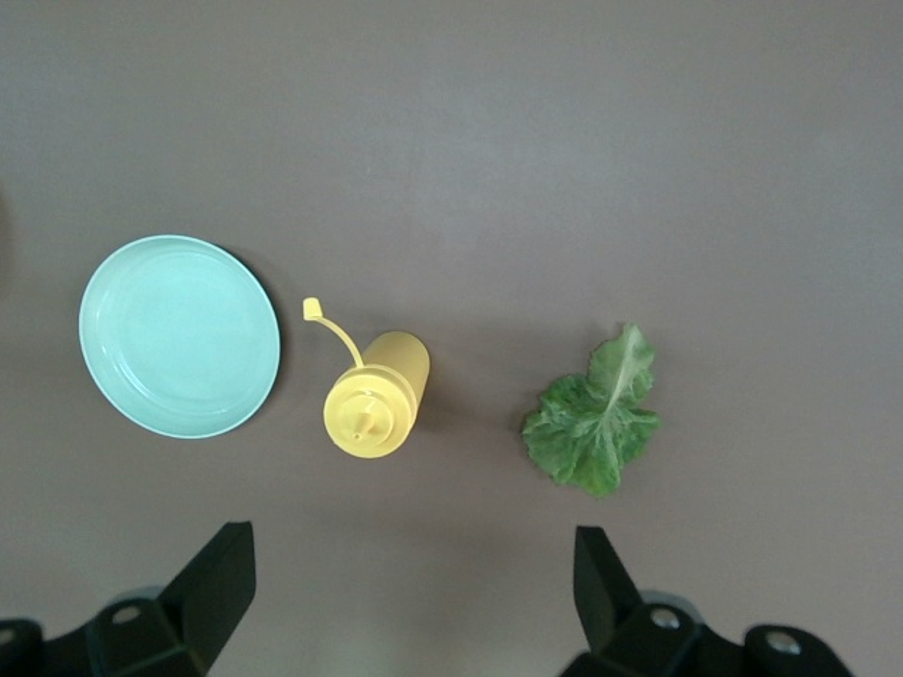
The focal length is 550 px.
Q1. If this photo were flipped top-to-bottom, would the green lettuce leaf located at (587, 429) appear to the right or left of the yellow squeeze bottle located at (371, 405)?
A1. right

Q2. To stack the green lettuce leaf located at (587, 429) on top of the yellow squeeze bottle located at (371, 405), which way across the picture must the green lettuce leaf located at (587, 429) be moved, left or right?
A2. left

